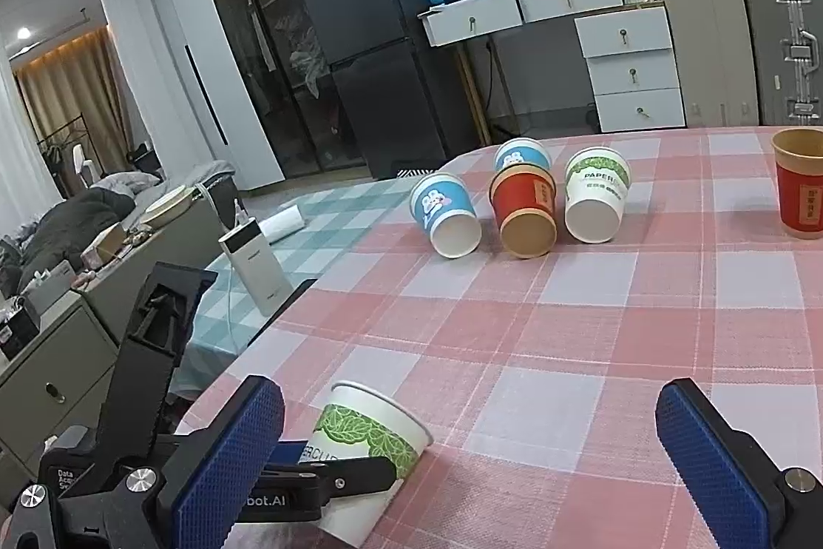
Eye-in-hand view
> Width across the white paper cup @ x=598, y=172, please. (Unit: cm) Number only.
6.3
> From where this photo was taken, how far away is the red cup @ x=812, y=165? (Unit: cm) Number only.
30.1
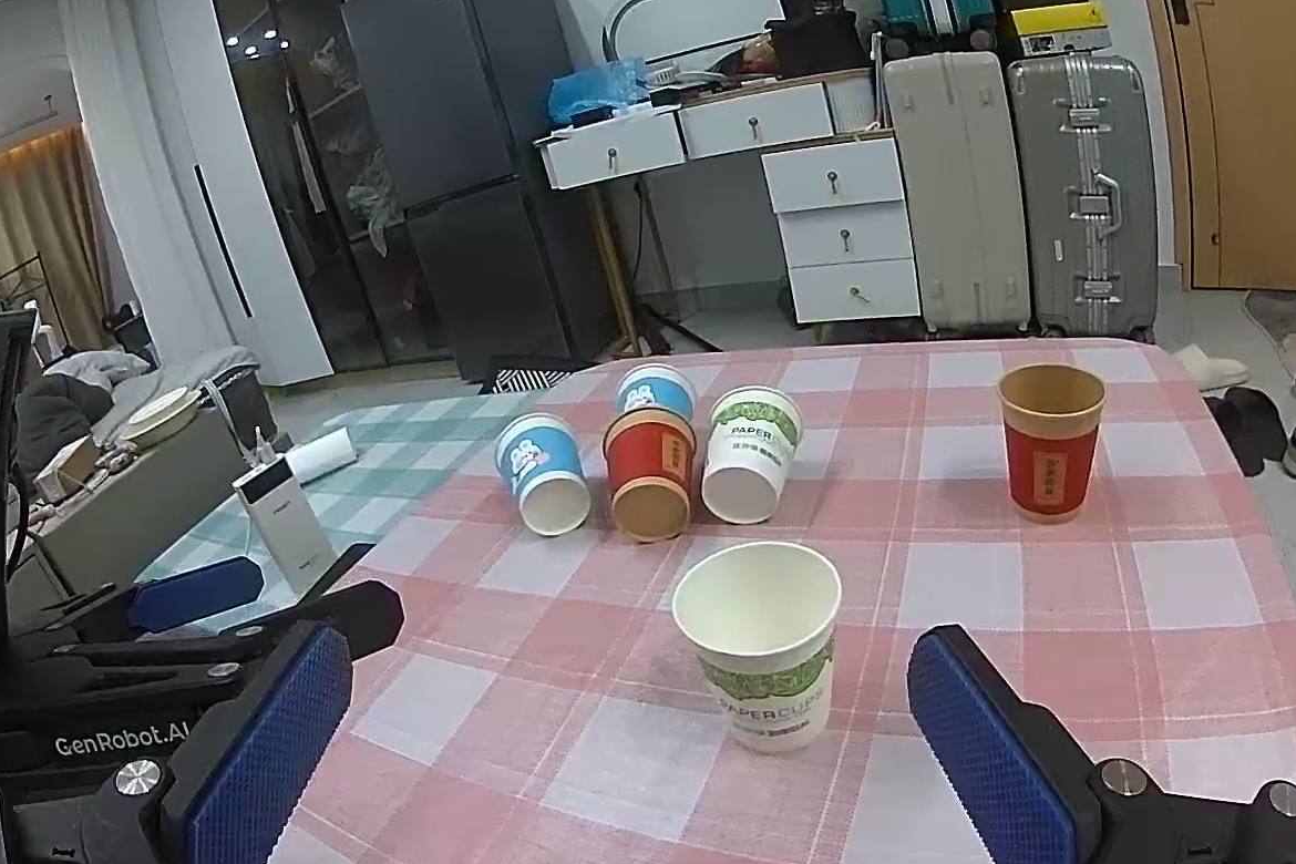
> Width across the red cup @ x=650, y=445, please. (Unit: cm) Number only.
6.3
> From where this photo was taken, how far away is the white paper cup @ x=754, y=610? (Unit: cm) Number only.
31.9
